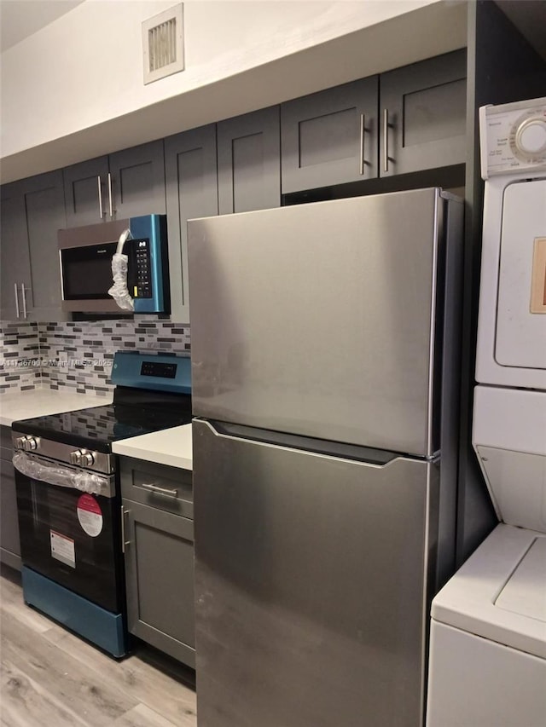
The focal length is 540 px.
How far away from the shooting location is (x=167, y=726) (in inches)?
71.7

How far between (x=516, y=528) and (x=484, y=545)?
0.14 meters

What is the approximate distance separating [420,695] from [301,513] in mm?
444

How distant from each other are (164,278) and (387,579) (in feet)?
4.88

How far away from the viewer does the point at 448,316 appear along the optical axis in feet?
3.69

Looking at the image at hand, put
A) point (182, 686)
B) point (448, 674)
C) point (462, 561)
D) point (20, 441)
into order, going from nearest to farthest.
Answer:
point (448, 674)
point (462, 561)
point (182, 686)
point (20, 441)

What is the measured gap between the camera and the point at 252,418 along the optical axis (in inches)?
54.2

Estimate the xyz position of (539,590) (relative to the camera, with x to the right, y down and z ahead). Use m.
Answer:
(0.52, 0.44, 1.06)

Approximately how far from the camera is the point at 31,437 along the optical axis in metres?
2.35

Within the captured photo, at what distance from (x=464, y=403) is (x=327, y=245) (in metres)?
0.47

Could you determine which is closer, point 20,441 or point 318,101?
point 318,101

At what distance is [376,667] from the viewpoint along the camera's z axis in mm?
1194

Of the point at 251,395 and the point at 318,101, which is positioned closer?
the point at 251,395

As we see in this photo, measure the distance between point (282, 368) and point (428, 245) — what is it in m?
0.44

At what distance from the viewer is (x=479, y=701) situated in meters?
1.00

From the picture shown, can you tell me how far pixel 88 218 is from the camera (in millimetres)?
2518

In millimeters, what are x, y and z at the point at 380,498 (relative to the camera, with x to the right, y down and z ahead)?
(230, 289, 1158)

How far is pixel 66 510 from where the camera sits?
2223mm

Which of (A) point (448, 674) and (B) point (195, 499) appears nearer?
(A) point (448, 674)

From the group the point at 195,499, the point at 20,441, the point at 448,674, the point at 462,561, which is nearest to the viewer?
the point at 448,674

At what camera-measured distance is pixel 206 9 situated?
5.21ft

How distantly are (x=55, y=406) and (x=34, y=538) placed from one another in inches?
29.2

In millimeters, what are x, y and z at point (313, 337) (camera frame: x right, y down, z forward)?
(93, -59, 1235)
